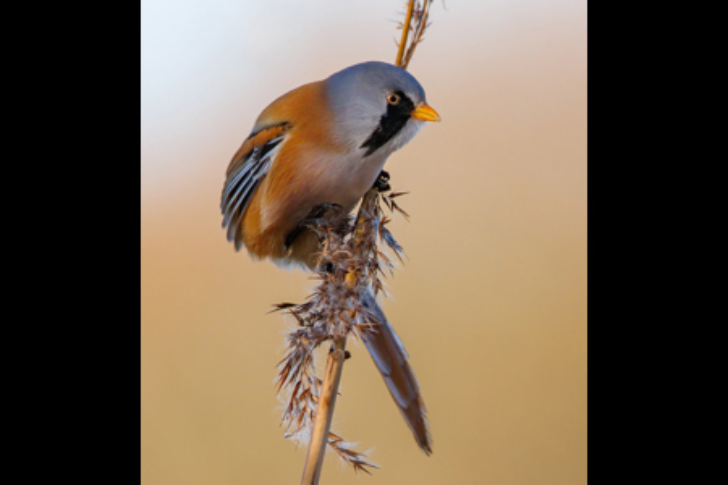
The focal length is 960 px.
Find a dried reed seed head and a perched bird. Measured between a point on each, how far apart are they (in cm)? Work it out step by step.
Dried reed seed head: at (334, 311), depth: about 25.6 cm
Perched bird: at (327, 172), depth: about 27.4 cm
Offset across the image: about 3.8 cm
Depth offset = 27.4 - 25.6 = 1.8 cm
Total distance = sqrt(offset across the image^2 + depth offset^2) = sqrt(3.8^2 + 1.8^2) = 4.2 cm
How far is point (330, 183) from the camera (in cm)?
27.4
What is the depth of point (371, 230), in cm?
26.2
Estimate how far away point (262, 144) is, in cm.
28.9
